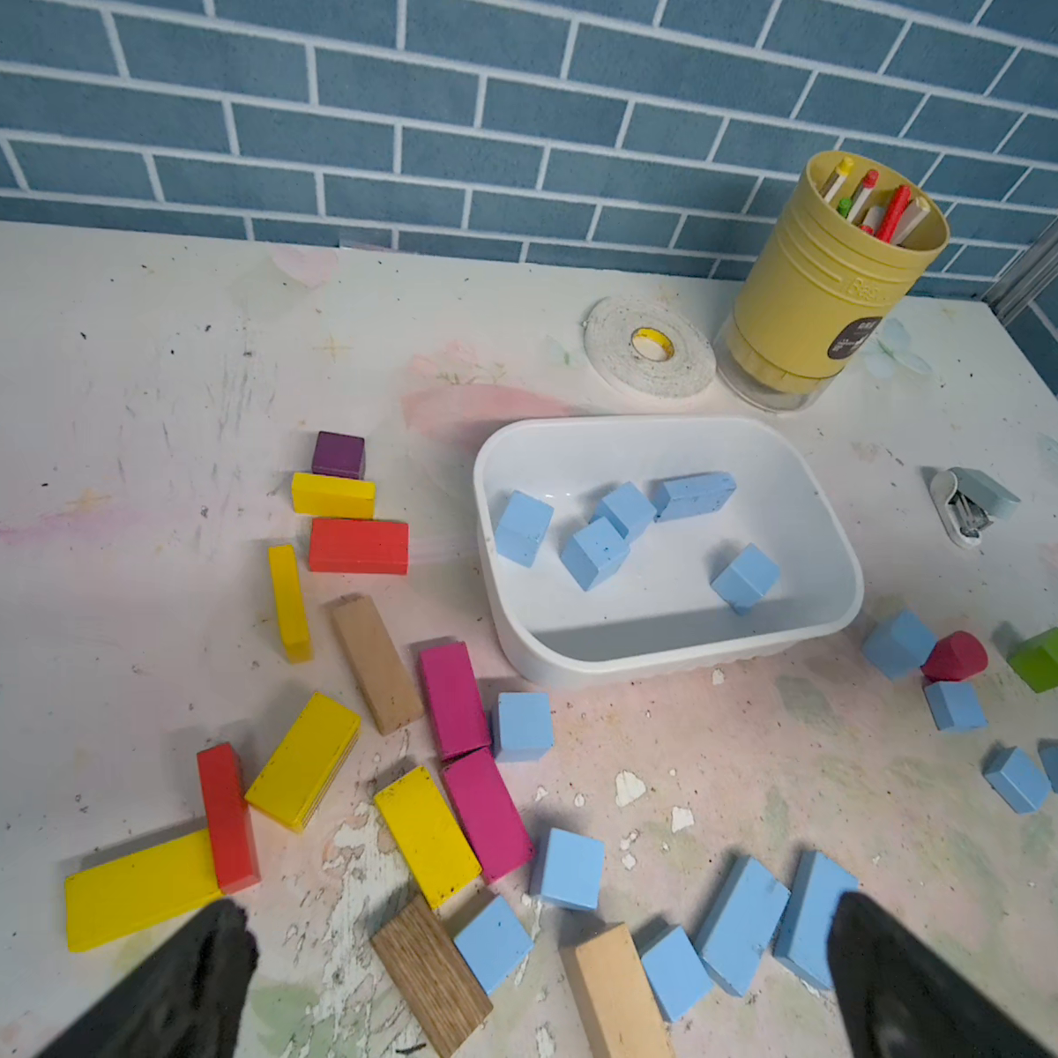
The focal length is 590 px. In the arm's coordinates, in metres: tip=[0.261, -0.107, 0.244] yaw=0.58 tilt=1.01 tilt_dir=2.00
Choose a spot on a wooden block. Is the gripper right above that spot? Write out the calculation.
Wooden block: at (440, 989)
Going straight down, the gripper lands at: (422, 924)
Offset right in the image ≈ 0.010 m
Offset up in the image ≈ -0.025 m
Image right, in the arm's axes = (cos(yaw), sin(yaw)) = (cos(0.58), sin(0.58)) = (0.836, 0.548)
Image up, in the arm's axes = (-sin(yaw), cos(yaw)) = (-0.548, 0.836)
Move = offset right · image right + offset up · image up = 0.010 · (0.836, 0.548) + (-0.025) · (-0.548, 0.836) = (0.022, -0.015) m
Target = tip + move = (0.261, -0.107) + (0.022, -0.015) = (0.283, -0.122) m
Length of the move = √(0.022² + (-0.015)²) = 0.027 m
Lined up (within 0.02 m)? 0.027 ≥ 0.02, so no
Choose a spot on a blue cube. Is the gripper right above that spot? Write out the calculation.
Blue cube: at (740, 927)
Going straight down, the gripper lands at: (422, 924)
Offset right in the image ≈ 0.166 m
Offset up in the image ≈ -0.001 m
Image right, in the arm's axes = (cos(yaw), sin(yaw)) = (cos(0.58), sin(0.58)) = (0.836, 0.548)
Image up, in the arm's axes = (-sin(yaw), cos(yaw)) = (-0.548, 0.836)
Move = offset right · image right + offset up · image up = 0.166 · (0.836, 0.548) + (-0.001) · (-0.548, 0.836) = (0.139, 0.090) m
Target = tip + move = (0.261, -0.107) + (0.139, 0.090) = (0.400, -0.017) m
Length of the move = √(0.139² + 0.090²) = 0.166 m
Lined up (within 0.02 m)? 0.166 ≥ 0.02, so no
